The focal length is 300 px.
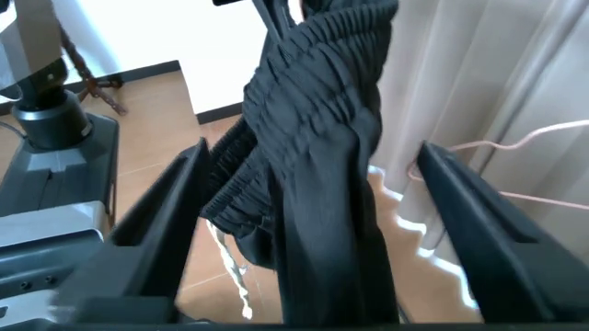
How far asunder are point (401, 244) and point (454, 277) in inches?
9.99

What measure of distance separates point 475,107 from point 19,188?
3.676 ft

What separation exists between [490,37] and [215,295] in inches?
51.65

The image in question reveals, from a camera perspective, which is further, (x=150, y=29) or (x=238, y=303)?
(x=150, y=29)

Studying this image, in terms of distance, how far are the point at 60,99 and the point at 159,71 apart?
2.15 m

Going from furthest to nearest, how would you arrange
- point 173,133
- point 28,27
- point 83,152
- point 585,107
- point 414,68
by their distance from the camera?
point 173,133, point 414,68, point 585,107, point 83,152, point 28,27

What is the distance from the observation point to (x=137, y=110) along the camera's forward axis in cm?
210.0

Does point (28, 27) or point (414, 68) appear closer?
point (28, 27)

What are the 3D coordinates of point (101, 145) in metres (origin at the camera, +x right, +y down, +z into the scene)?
(-0.332, -0.036, 0.510)

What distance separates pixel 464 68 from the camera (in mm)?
894

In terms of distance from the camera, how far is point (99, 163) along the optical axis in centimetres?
48.9

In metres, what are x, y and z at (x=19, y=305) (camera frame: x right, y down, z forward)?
(-0.315, 0.161, 0.335)

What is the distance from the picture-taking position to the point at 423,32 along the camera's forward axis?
98.1 centimetres

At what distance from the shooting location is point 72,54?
1.85m

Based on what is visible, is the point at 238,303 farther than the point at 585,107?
Yes

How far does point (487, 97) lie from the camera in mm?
870

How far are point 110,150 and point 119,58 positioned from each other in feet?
6.76

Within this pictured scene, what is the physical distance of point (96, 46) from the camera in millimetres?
2054

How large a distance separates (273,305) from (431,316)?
64.0cm

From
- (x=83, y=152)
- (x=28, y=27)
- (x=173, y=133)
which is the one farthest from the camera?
(x=173, y=133)

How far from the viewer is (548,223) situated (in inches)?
33.97

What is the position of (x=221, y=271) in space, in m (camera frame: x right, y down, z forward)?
(-0.314, 0.468, 1.303)

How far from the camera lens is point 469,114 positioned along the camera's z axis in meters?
0.95
